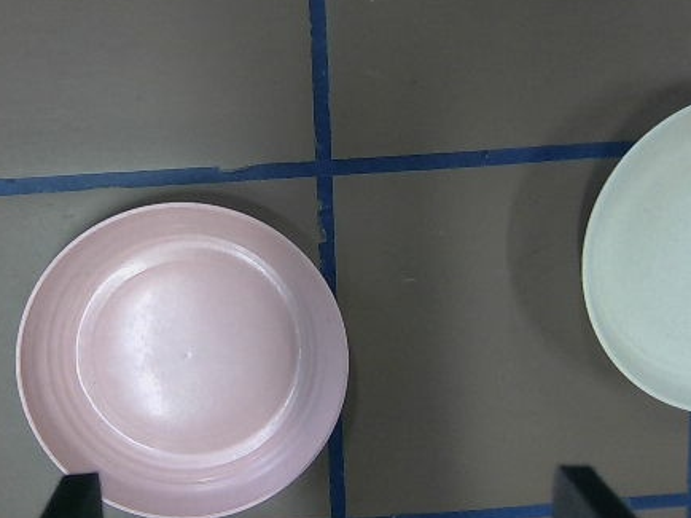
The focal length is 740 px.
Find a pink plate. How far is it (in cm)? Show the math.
Location: (185, 362)
Edge pixels: (35, 287), (329, 434)
Size in pixels = sqrt((329 - 35)^2 + (434 - 287)^2) = 329 px
Physical size ≈ 20.3 cm
Distance from the camera = focal length * physical size / size in pixels = 740 * 20.3 / 329 = 45.7 cm
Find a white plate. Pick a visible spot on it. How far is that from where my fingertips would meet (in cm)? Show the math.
Where the fingertips would meet: at (322, 486), depth ≈ 16.0 cm
White plate: at (677, 249), depth ≈ 46.9 cm
Forward = object depth - fingertip depth = 46.9 - 16.0 = 30.9 cm
Right of the fingertips ≈ 24.9 cm
Down from the fingertips ≈ -4.0 cm
Distance = sqrt(forward^2 + right^2 + down^2) = sqrt(30.9^2 + 24.9^2 + (-4.0)^2) = 39.9 cm
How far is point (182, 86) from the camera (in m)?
0.451
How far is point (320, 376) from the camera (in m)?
0.468
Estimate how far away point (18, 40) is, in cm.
44.3
